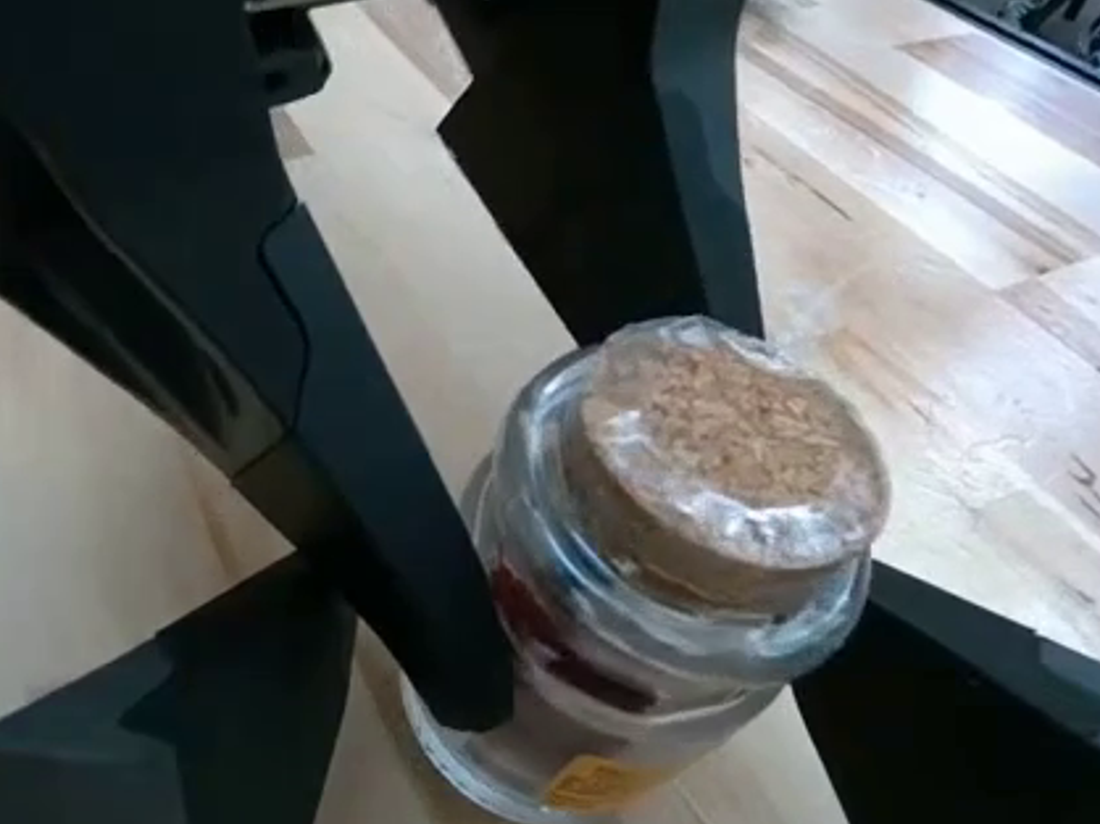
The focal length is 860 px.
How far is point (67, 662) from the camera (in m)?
0.129
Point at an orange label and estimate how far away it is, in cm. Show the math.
Position in the image: (601, 785)
Opposite edges: (551, 784), (653, 784)
Span in the image = 653 - 551 = 102 px
Physical span ≈ 1.2 cm
Distance = focal length · physical span / span in the image = 860 · 1.2 / 102 = 10.1 cm
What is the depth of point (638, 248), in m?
0.112
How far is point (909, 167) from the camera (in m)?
0.256
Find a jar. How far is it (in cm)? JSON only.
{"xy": [677, 501], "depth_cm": 7.5}
